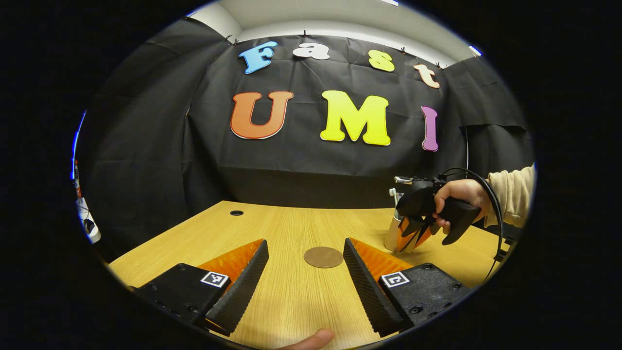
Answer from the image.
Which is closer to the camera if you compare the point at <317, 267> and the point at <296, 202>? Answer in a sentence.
The point at <317, 267> sits closer.
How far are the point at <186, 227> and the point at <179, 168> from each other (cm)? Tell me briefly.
roughly 34 centimeters
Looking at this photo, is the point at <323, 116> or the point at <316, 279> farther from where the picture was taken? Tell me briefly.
Farther: the point at <323, 116>
